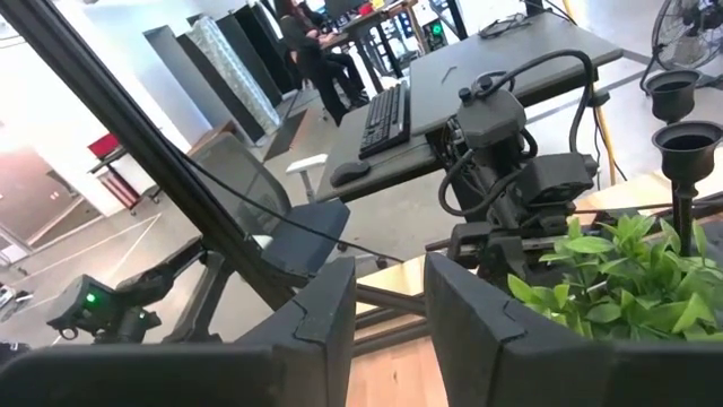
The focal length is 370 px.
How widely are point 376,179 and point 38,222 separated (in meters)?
5.902

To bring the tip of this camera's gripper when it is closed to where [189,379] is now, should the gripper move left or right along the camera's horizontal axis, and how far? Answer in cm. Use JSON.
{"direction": "left", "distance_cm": 2.7}

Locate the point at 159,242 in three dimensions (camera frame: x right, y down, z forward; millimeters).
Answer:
(-2086, 391, 3826)

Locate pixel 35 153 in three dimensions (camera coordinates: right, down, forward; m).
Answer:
(-4.138, -0.669, 4.641)

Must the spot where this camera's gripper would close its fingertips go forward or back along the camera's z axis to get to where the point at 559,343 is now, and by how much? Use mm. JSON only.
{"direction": "back", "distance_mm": 51}

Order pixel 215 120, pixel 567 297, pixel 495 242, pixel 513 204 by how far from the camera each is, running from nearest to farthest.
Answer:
pixel 567 297 < pixel 495 242 < pixel 513 204 < pixel 215 120

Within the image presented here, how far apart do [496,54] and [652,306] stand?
3.035 feet

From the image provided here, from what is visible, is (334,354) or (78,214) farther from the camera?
(78,214)

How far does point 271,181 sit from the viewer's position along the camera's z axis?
2079mm

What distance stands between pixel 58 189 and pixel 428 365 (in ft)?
19.791

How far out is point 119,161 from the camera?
498.9 cm

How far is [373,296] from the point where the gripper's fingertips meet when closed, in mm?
457

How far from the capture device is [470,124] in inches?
14.71

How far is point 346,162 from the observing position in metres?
1.059

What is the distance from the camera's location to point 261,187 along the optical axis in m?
2.019

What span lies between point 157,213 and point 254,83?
2249mm

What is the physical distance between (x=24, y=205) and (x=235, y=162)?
4.688 m

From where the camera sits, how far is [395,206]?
2.502 m

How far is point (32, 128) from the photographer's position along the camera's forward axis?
14.508ft

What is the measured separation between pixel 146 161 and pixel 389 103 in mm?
920

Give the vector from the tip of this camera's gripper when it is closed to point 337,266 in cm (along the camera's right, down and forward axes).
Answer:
(-1.6, -0.3, -1.6)

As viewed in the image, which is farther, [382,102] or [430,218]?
[430,218]

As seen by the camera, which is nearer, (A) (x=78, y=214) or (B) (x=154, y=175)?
(B) (x=154, y=175)

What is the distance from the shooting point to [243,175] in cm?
195.6

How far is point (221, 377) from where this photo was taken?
0.035 metres

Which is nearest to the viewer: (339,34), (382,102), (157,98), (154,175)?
(154,175)

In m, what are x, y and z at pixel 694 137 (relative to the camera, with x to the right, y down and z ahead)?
(0.202, -0.041, 0.217)
